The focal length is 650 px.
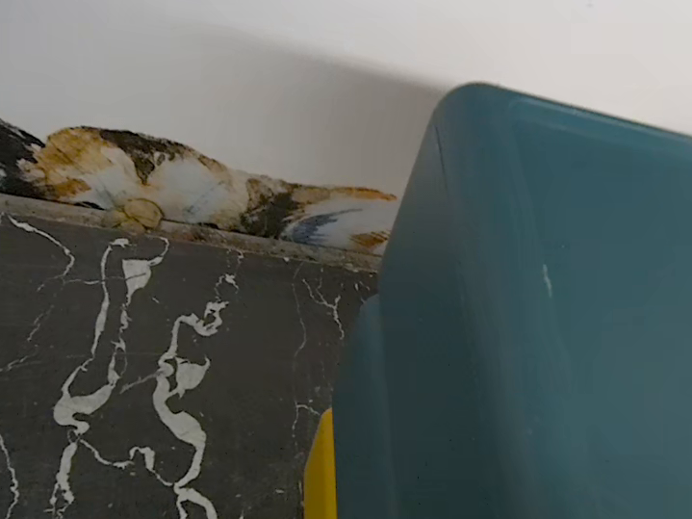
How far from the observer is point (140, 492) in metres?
0.302

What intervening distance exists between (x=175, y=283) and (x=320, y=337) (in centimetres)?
7.8

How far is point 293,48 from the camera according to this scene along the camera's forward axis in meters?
0.341

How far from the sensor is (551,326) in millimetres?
114

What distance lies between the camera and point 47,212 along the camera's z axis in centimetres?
38.1

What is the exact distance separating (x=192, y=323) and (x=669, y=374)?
279 millimetres

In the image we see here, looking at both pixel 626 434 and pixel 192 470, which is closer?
pixel 626 434

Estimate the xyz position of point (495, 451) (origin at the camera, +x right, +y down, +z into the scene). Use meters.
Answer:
(0.025, 0.030, 0.104)

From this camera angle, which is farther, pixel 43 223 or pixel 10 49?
pixel 43 223

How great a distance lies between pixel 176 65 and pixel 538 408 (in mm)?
292

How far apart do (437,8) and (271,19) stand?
76 millimetres

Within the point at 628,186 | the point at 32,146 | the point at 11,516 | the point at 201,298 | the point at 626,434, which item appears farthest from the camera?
the point at 32,146

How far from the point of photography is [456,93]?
15.2 centimetres

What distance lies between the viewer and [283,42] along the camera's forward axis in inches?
13.36

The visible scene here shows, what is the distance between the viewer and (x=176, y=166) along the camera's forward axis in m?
0.396

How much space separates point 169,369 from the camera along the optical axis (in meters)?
0.339

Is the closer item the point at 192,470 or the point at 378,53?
the point at 192,470

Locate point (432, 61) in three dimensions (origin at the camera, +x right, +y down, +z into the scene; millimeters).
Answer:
(46, -90, 338)

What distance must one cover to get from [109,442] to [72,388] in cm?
3.0

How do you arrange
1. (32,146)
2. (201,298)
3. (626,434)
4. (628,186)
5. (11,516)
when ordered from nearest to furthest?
(626,434)
(628,186)
(11,516)
(201,298)
(32,146)

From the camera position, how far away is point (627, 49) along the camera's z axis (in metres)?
0.323

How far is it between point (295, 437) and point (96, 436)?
0.086 meters

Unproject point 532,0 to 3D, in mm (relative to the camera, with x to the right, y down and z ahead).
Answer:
(88, -111, 309)
